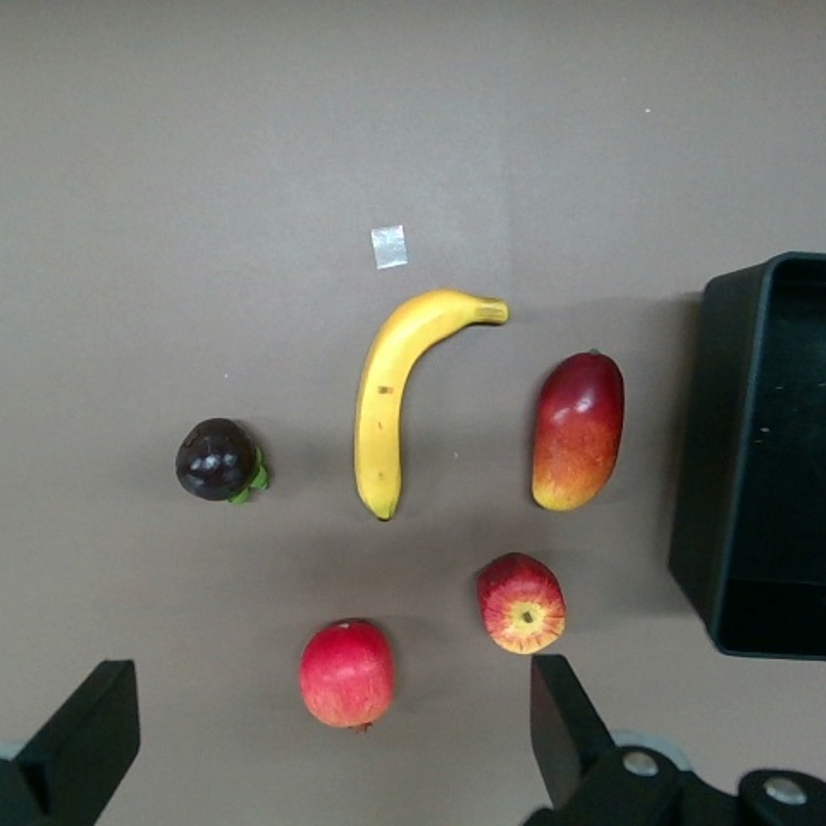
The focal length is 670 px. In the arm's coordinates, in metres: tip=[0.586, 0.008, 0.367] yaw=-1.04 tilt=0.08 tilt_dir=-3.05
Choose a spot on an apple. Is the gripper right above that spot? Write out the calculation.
Apple: at (520, 601)
Going straight down, the gripper lands at: (383, 429)
Error right in the picture ≈ 0.101 m
Error up in the picture ≈ -0.128 m
Picture right, in the arm's axes = (cos(yaw), sin(yaw)) = (cos(-1.04), sin(-1.04)) = (0.506, -0.862)
Picture up, in the arm's axes = (-sin(yaw), cos(yaw)) = (0.862, 0.506)
Move = error right × picture right + error up × picture up = 0.101 × (0.506, -0.862) + (-0.128) × (0.862, 0.506) = (-0.059, -0.152) m
Target = tip + move = (0.586, 0.008) + (-0.059, -0.152) = (0.527, -0.144) m
Distance to move = √((-0.059)² + (-0.152)²) = 0.163 m
Lined up (within 0.02 m)? 0.163 ≥ 0.02, so no
